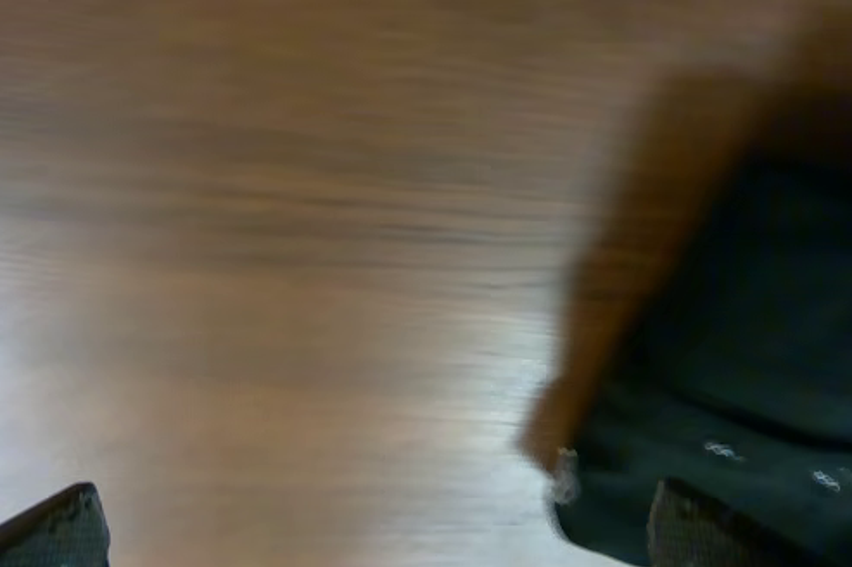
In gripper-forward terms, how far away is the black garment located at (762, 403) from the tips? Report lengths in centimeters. 7.1
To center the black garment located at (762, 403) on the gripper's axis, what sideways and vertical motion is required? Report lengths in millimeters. right: 118; down: 29
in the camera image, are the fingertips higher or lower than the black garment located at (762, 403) lower
